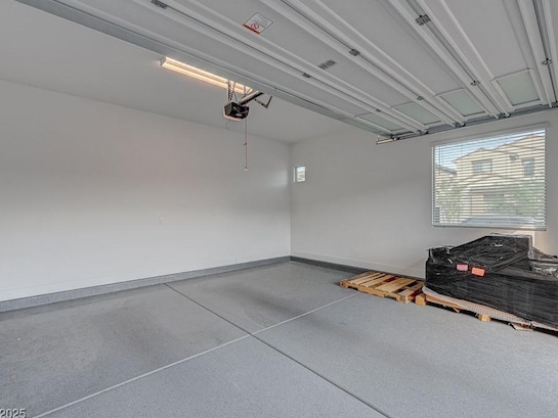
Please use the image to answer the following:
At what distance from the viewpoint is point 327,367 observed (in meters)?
2.26

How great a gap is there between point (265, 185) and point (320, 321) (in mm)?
3988

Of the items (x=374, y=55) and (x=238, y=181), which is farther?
(x=238, y=181)

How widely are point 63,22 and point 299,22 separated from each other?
223 centimetres

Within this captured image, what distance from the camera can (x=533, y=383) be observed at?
1933mm

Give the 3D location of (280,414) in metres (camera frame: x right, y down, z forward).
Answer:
(0.01, 1.35, 1.78)

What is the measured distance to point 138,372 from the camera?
2310mm

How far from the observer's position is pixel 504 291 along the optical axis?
290 cm

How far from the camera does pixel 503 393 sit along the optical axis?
6.05 feet

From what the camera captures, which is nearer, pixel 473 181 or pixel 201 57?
pixel 201 57

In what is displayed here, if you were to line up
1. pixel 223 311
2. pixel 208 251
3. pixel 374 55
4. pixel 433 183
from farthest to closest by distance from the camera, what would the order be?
pixel 208 251 > pixel 433 183 > pixel 223 311 > pixel 374 55

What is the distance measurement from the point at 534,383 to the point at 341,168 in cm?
446

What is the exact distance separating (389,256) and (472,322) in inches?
76.6

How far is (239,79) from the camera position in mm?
2628

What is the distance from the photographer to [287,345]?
8.66 feet

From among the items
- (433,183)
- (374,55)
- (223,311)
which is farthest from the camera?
(433,183)

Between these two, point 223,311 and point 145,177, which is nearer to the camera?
point 223,311

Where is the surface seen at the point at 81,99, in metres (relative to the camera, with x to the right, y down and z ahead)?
(-2.99, -1.67, 4.35)

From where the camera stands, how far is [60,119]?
13.8 feet

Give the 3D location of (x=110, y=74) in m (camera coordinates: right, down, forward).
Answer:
(-2.09, -1.69, 3.53)

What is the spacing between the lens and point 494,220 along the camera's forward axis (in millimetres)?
3673

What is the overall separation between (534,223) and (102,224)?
247 inches

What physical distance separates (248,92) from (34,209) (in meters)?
3.44
